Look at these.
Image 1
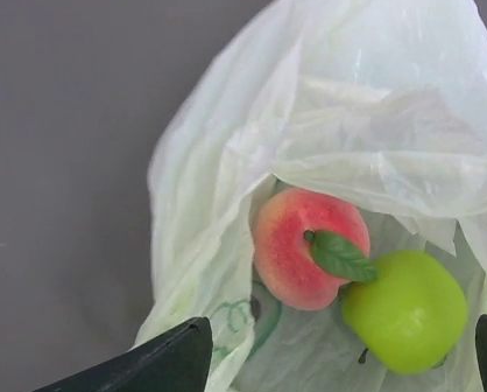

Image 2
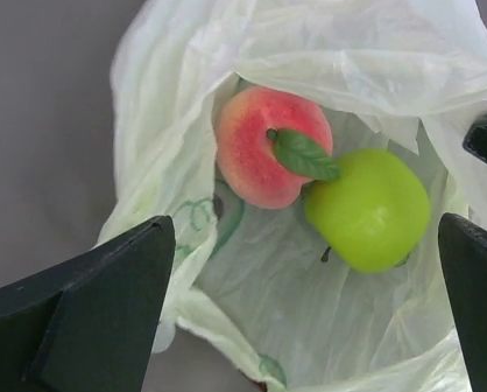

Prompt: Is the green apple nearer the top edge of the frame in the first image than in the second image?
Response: no

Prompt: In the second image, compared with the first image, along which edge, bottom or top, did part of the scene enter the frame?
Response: bottom

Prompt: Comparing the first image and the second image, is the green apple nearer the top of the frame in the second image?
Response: yes

